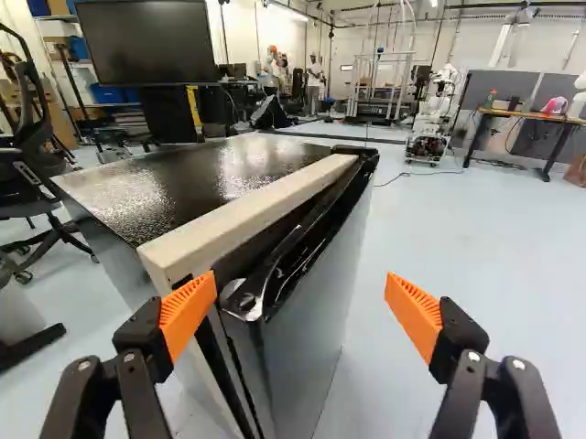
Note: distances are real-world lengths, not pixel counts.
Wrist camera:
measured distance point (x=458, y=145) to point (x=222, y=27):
599 centimetres.
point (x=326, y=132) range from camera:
507 centimetres.
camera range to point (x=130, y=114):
366 centimetres.
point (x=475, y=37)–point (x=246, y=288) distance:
884 centimetres.
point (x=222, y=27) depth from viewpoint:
525 centimetres.
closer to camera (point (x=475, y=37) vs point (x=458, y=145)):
Point (x=458, y=145).
